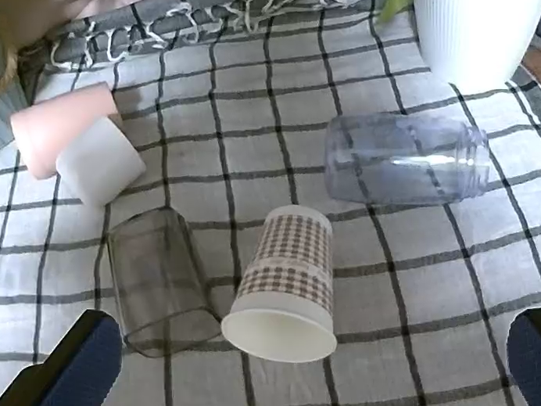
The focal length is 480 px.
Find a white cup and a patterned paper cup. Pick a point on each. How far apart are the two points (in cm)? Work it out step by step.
White cup: pixel (100, 161), depth ≈ 38.7 cm
Patterned paper cup: pixel (285, 282), depth ≈ 29.0 cm
Difference in the image plane ≈ 18.4 cm
Depth difference = 38.7 − 29.0 = 9.7 cm
Straight-line distance = √(difference in the image plane² + depth difference²) = √(18.4² + 9.7²) = 20.8 cm
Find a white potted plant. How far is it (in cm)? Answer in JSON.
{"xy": [487, 7], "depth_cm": 38.3}
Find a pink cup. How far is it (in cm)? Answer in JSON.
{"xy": [57, 124], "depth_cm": 41.2}
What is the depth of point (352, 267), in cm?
36.5
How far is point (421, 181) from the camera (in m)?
0.408
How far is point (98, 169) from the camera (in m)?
0.387
